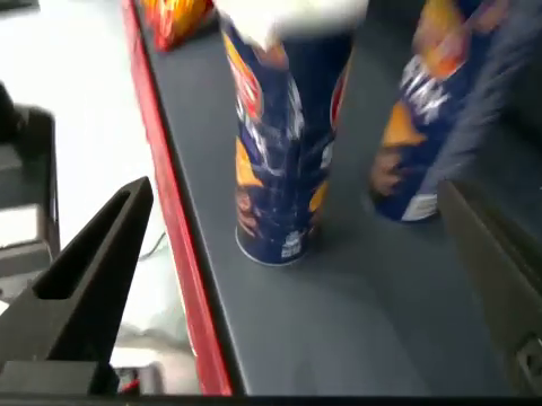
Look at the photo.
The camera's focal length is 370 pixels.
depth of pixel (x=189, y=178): 36.6 centimetres
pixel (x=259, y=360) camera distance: 26.0 centimetres
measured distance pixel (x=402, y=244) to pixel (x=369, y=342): 9.2 centimetres
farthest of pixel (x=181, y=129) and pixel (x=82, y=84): Pixel (x=82, y=84)
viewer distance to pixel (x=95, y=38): 217.3 centimetres
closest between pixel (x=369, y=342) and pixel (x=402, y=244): Pixel (x=369, y=342)
